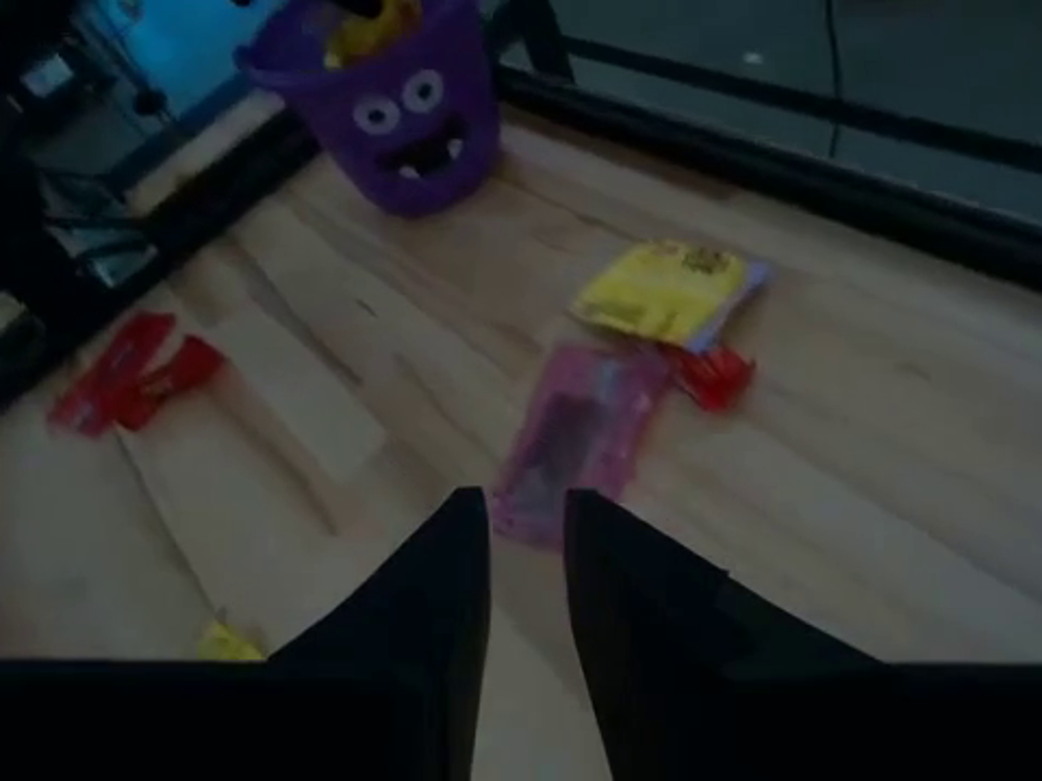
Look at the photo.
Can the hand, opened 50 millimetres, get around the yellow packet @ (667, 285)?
no

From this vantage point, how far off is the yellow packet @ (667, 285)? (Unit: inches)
Estimated at 14.7 inches.

